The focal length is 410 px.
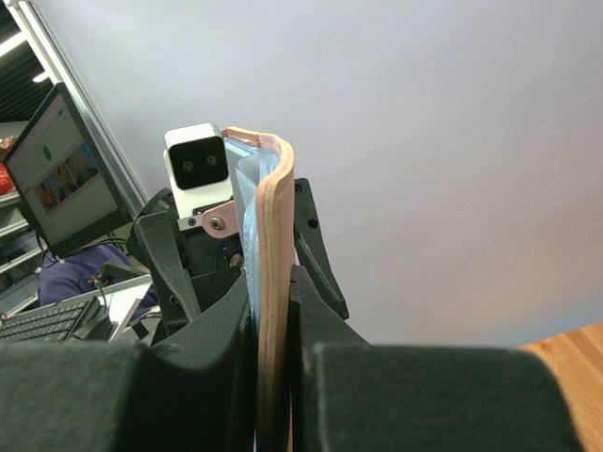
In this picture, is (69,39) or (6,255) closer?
(69,39)

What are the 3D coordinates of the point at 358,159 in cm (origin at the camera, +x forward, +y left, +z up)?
(66.5, -9.3, 10.9)

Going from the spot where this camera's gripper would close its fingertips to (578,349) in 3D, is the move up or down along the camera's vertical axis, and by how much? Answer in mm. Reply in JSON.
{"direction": "down", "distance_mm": 175}

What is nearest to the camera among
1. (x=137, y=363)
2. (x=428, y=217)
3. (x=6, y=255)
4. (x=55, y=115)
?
(x=137, y=363)

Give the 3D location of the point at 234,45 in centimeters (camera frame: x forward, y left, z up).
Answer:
(63.1, 10.6, 28.3)

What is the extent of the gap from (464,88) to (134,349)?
67.4cm

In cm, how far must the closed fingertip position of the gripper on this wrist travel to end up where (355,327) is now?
63.9

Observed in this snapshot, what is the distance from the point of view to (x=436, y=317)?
0.732 metres

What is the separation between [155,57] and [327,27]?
0.278 m

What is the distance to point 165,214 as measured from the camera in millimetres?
281

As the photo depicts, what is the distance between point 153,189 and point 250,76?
0.260 metres

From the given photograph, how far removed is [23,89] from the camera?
4033 millimetres

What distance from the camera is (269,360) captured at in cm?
8.9

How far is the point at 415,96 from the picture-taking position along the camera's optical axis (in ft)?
2.062

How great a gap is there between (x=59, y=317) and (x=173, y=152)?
487 millimetres

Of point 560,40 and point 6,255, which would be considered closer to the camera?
point 560,40

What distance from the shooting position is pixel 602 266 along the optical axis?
2.210ft

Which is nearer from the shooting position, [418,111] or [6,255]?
[418,111]

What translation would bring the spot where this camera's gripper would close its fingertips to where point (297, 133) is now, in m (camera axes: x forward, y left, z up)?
(0.512, -0.001, 0.170)

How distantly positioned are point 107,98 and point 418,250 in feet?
1.928

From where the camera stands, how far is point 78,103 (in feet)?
2.138

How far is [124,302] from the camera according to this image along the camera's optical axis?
587 mm

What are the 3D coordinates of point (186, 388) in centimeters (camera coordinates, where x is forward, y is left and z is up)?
(4.6, 1.3, -1.9)

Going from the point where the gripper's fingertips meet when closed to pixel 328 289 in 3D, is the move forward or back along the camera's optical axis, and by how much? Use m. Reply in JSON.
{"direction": "forward", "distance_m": 0.090}

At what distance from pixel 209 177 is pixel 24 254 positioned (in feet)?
15.031

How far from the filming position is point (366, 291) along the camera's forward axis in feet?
2.403

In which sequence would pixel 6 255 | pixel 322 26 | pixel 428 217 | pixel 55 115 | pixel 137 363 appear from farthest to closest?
1. pixel 6 255
2. pixel 428 217
3. pixel 322 26
4. pixel 55 115
5. pixel 137 363
